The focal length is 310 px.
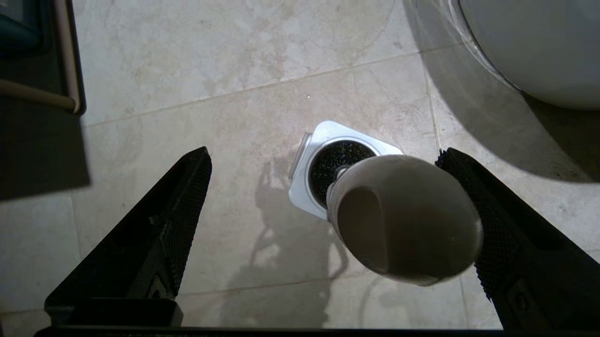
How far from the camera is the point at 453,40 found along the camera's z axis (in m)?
0.421

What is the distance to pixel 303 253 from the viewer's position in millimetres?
458

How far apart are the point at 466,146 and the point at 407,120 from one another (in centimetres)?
8.8

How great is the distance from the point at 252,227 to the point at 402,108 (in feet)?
0.935

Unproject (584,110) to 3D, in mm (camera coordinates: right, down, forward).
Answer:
(366, -77, 389)

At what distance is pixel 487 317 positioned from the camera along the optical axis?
417 millimetres

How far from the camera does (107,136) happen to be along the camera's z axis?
0.513 metres

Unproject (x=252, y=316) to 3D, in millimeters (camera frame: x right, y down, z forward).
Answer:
(-75, 229, 472)

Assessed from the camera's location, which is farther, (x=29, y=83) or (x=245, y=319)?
(x=29, y=83)

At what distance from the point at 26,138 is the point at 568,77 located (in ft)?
2.651

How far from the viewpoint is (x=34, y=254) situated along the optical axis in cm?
54.1

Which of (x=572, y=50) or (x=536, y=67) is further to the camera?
(x=536, y=67)

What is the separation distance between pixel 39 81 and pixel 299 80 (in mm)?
466

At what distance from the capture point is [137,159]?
50.4 cm

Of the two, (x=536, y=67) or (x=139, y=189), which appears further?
(x=139, y=189)

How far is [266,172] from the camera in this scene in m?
0.467

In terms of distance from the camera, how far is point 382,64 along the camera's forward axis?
1.435 ft
